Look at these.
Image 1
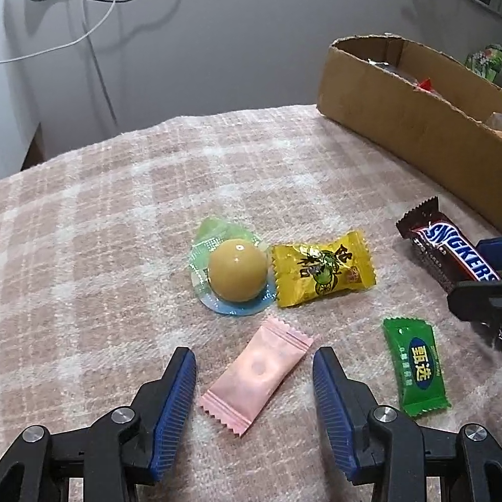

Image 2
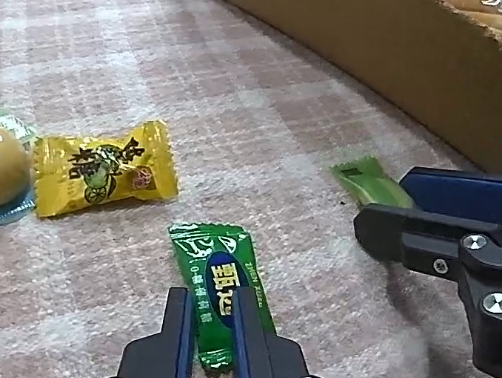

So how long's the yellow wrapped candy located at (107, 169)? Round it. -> 2 in
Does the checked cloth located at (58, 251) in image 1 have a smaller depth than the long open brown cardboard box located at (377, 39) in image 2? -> yes
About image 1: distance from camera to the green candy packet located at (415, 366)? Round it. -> 5 in
